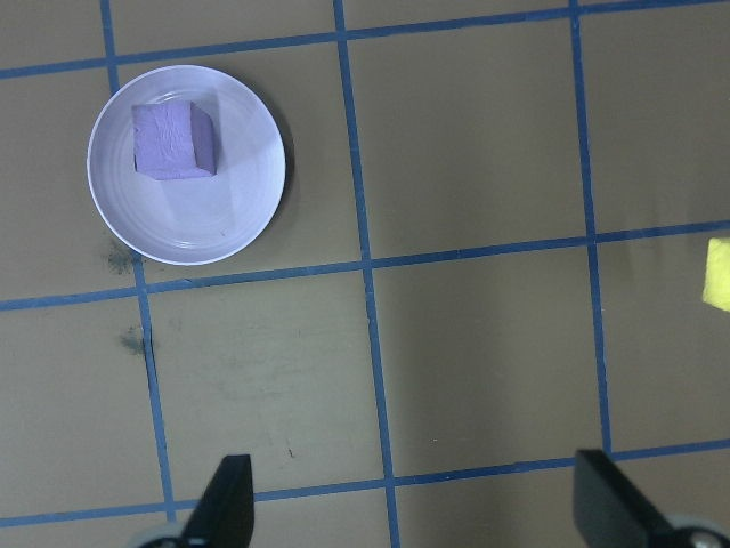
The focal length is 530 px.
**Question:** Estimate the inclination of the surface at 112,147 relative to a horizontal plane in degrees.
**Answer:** 32

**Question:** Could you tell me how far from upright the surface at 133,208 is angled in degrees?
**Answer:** 67

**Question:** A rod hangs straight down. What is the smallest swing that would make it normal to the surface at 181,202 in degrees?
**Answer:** 2

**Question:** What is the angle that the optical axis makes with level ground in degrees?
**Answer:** 87

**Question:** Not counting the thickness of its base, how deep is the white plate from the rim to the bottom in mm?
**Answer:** 23

